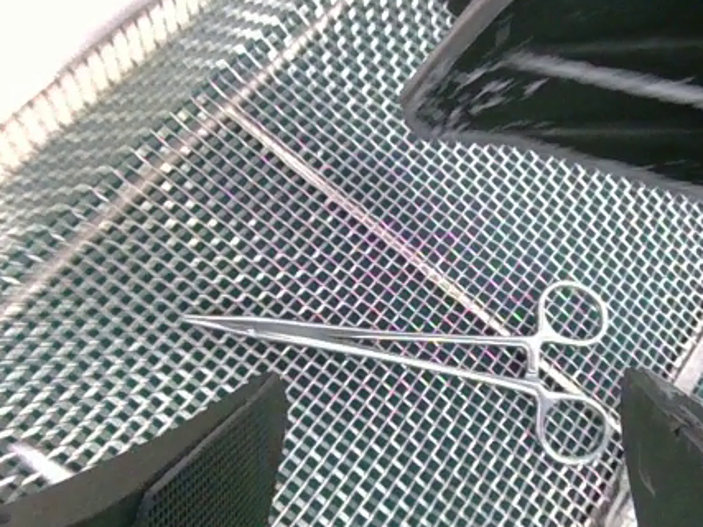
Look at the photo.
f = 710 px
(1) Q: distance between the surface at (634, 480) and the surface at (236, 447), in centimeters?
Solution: 7.6
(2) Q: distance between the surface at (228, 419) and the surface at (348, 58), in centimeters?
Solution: 22.0
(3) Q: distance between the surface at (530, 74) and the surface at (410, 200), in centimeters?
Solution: 15.0
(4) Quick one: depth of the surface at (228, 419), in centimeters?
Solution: 11.5
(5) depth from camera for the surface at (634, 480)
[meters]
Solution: 0.131
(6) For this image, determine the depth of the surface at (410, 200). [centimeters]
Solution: 28.7
